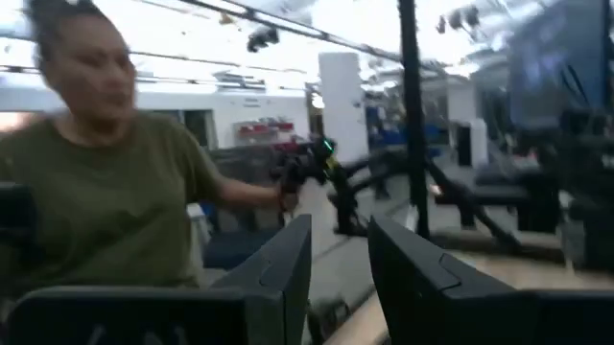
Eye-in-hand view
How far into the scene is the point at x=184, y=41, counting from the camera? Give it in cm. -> 404.5
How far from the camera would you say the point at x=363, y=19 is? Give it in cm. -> 429.7
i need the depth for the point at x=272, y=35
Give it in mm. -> 4369
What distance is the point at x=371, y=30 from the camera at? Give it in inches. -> 171.4
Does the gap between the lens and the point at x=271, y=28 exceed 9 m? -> No.
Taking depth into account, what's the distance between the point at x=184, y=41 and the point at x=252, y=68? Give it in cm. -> 93.3
